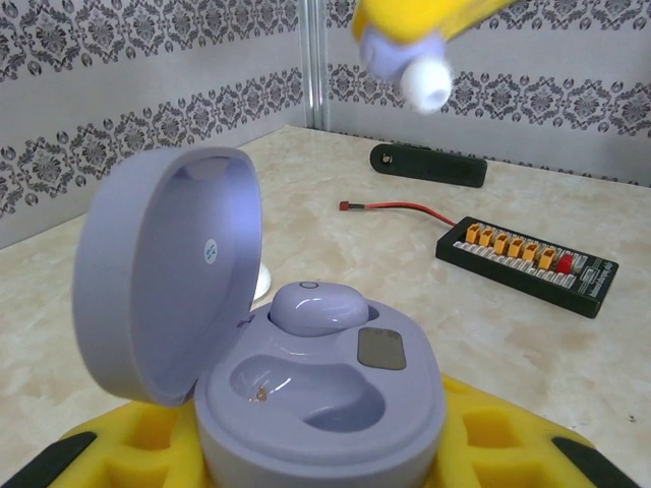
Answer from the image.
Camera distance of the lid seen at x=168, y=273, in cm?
7.2 cm
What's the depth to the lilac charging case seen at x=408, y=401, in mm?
58 mm
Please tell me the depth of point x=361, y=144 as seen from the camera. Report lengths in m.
0.688 m
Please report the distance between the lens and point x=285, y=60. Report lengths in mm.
748 mm
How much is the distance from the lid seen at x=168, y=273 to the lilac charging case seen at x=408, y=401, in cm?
4.6 cm
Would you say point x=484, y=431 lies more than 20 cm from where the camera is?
no
